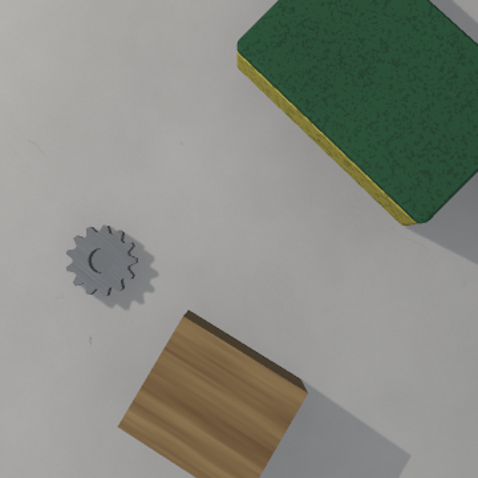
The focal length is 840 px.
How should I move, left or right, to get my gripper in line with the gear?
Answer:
Should be left.
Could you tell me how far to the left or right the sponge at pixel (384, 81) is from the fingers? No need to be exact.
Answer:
8 centimeters to the right, more or less.
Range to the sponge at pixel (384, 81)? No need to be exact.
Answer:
I'd estimate 28 centimeters.
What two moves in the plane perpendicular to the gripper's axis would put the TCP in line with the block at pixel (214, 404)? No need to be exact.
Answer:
Move 2 centimeters to the right and 10 centimeters down.
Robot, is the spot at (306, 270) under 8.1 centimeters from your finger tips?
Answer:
nope
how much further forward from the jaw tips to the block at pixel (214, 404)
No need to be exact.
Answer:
13 centimeters or so.
